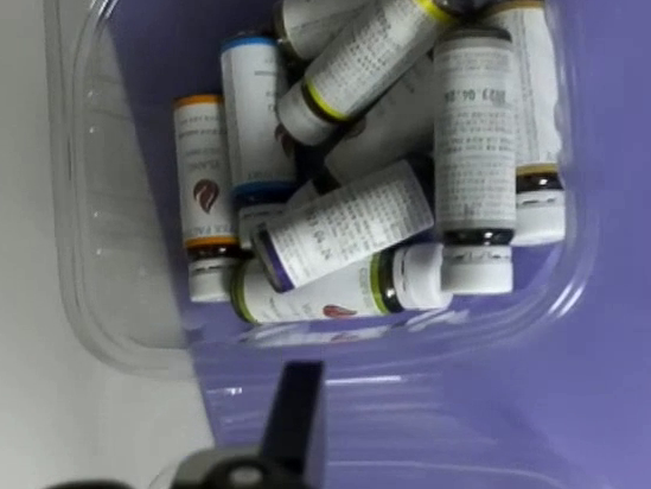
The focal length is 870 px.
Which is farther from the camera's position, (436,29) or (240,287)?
(240,287)

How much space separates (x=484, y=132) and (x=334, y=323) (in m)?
0.098

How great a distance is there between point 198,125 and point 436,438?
146mm

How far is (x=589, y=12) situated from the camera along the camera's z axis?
0.934 ft

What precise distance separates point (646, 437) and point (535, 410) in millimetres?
37

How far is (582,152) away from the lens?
28.1 cm

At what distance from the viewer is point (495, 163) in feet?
0.834

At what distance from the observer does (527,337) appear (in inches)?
11.20

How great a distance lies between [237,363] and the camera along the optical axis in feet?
1.119

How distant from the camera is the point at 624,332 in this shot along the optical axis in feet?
0.883

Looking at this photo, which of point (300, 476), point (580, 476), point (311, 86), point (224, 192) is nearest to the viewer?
point (300, 476)

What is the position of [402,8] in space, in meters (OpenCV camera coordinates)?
(0.024, -0.072, 0.272)

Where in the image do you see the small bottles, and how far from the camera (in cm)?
(474,140), 25.5 cm

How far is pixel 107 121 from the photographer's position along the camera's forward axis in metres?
0.384

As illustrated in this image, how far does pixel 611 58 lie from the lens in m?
0.280

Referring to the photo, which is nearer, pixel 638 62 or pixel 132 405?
pixel 638 62

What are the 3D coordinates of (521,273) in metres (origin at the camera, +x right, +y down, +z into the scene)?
(0.066, 0.010, 0.287)

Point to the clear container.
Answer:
(101, 224)
